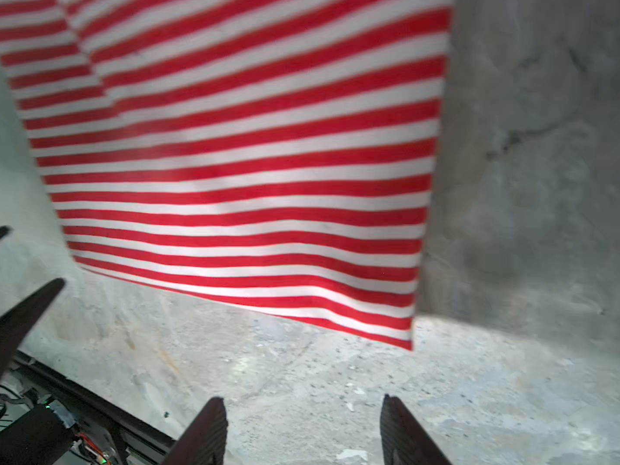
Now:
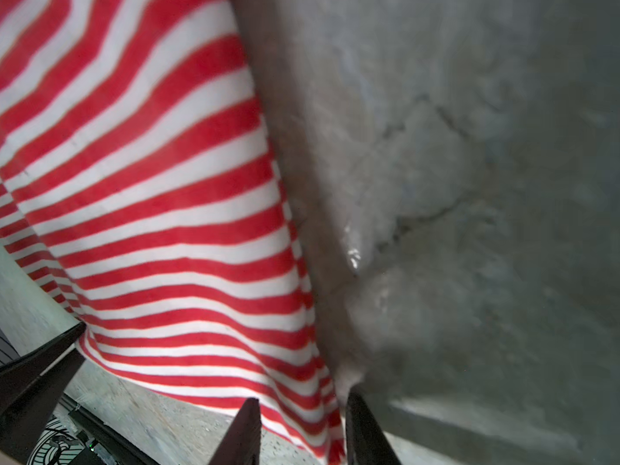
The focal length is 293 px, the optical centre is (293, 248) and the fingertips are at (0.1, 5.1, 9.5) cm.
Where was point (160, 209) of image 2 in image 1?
[305, 102]
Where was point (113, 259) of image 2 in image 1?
[213, 151]
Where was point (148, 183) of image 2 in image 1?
[303, 75]
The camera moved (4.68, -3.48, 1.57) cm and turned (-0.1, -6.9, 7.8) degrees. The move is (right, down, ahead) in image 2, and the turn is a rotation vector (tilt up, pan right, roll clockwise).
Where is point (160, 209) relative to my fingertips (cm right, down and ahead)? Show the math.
Match in image 1: (305, 102)
Lens distortion: small
Corrected for the turn = (305, 102) rotated by (0.1, 6.9, -7.8) degrees = (320, 97)
Parallax in x = 320 - 160 = 160 px
Pixels from centre = 320 - 293 = 27 px
Depth = (focal length * move right - pixels from centre * move ahead) / parallax = (293 * 4.68 - 27 * 1.57) / 160 = (1371.24 - 42.39) / 160 = 1328.85 / 160 = 8.3 cm
Right of the camera = (x - centre x) * depth / focal length = (160 - 293) * 8.3 / 293 = -3.8 cm
Down from the camera = (y - centre y) * depth / focal length = (209 - 248) * 8.3 / 293 = -1.1 cm
From the fingertips = (right, down, depth) - fingertips = (-3.8, -1.1, 8.3) - (0.1, 5.1, 9.5) = (-3.9, -6.2, -1.2) cm
Between the fingers? no
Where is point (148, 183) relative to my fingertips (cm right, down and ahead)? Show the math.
Match in image 1: (303, 75)
Lens distortion: small
Corrected for the turn = (303, 75) rotated by (0.1, 6.9, -7.8) degrees = (315, 71)
Parallax in x = 315 - 148 = 167 px
Pixels from centre = 315 - 293 = 22 px
Depth = (focal length * move right - pixels from centre * move ahead) / parallax = (293 * 4.68 - 22 * 1.57) / 167 = (1371.24 - 34.54) / 167 = 1336.7 / 167 = 8.0 cm
Right of the camera = (x - centre x) * depth / focal length = (148 - 293) * 8.0 / 293 = -4.0 cm
Down from the camera = (y - centre y) * depth / focal length = (183 - 248) * 8.0 / 293 = -1.8 cm
From the fingertips = (right, down, depth) - fingertips = (-4.0, -1.8, 8.0) - (0.1, 5.1, 9.5) = (-4.1, -6.9, -1.5) cm
Between the fingers? no
